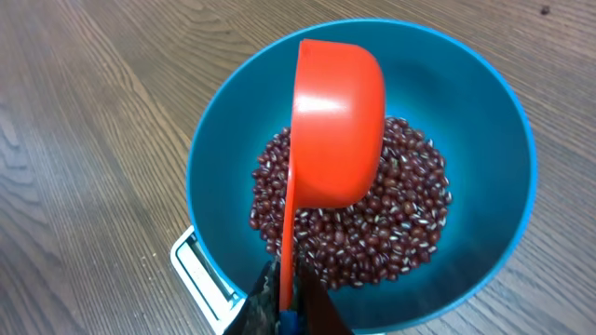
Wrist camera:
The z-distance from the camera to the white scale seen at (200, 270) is 23.2 cm.
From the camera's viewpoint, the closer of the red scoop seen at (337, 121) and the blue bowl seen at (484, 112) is the red scoop.
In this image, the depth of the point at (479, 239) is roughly 14.4 cm.
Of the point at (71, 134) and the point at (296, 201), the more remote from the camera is the point at (71, 134).
